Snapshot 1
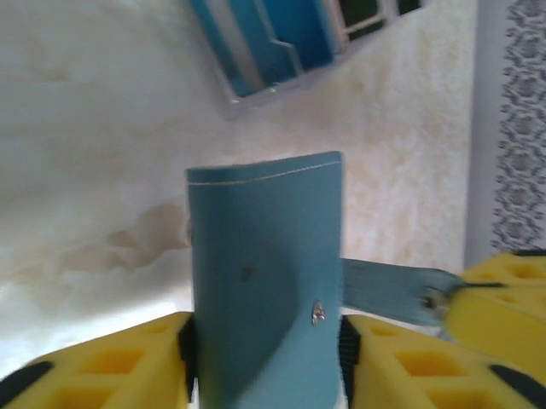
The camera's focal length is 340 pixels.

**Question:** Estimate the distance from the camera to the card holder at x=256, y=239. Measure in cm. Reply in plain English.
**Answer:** The camera is 8.4 centimeters from the card holder at x=256, y=239.

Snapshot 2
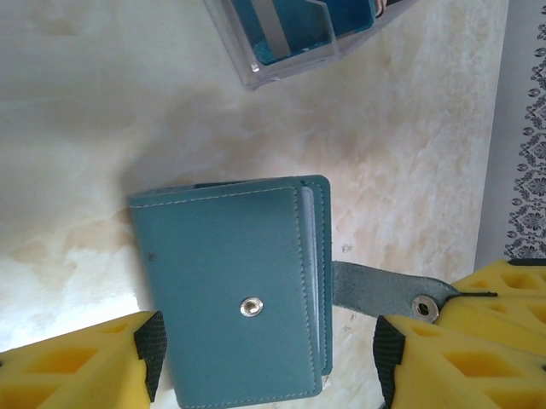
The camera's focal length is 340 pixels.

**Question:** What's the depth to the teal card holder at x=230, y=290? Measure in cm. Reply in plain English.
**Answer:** 13.7 centimeters or so.

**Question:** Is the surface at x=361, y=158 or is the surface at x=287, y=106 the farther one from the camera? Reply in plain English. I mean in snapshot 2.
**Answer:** The surface at x=361, y=158, I'd say.

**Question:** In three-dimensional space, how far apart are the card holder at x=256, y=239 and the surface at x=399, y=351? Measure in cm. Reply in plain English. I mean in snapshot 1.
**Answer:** Straight line: 4.0 centimeters.

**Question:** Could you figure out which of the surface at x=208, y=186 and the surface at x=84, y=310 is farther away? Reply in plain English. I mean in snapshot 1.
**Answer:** That's the surface at x=84, y=310.

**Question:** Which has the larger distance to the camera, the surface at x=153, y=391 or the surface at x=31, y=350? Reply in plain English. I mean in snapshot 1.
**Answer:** My answer is the surface at x=31, y=350.

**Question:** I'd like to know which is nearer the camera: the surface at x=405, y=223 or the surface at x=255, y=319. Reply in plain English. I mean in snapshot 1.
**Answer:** The surface at x=255, y=319.

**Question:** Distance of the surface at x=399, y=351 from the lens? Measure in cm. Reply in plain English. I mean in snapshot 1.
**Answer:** I'd say 6.8 centimeters.

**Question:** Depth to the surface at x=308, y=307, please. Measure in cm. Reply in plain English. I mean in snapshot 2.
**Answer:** About 14.5 centimeters.

